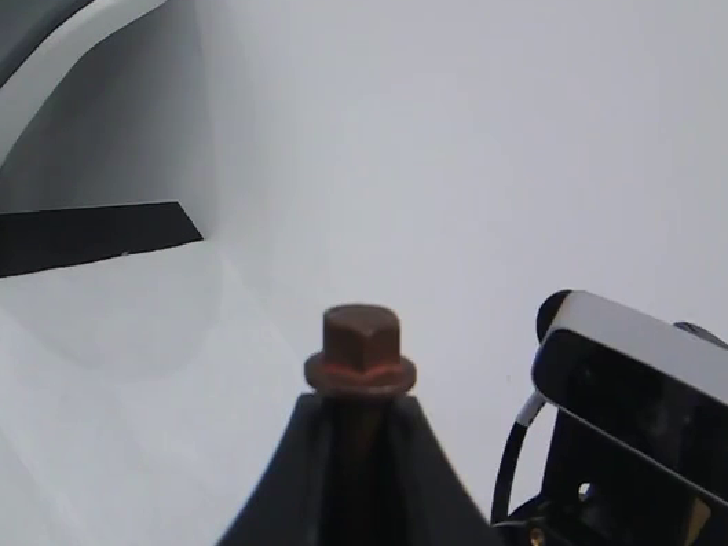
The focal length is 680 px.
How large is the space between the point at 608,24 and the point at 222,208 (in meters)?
0.365

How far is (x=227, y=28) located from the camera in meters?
0.596

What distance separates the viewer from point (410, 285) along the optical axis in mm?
558

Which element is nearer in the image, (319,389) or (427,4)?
(319,389)

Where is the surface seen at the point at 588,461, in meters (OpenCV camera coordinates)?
(0.067, 0.056, 0.209)

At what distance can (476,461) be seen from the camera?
0.544m

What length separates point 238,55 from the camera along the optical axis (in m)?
0.596

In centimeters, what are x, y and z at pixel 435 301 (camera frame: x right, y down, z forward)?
(5.7, 2.3, 54.9)

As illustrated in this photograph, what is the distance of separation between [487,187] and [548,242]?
6.1cm

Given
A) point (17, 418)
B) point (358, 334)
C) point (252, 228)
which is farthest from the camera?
point (252, 228)

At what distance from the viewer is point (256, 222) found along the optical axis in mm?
622

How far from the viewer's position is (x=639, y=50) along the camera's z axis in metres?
0.451

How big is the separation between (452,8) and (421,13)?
0.94 inches

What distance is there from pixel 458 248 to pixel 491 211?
0.039 metres

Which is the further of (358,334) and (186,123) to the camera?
(186,123)

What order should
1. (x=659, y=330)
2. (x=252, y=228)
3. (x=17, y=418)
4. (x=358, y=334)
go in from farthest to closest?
(x=252, y=228) → (x=17, y=418) → (x=659, y=330) → (x=358, y=334)

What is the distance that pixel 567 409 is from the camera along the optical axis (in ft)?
0.669

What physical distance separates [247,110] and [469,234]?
0.232m

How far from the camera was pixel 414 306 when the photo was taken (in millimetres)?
558

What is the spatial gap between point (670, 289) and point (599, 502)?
0.961ft

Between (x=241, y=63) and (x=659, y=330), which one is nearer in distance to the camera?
(x=659, y=330)

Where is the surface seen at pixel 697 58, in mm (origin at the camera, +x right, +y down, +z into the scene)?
(211, -137, 436)

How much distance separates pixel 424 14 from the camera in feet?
1.677
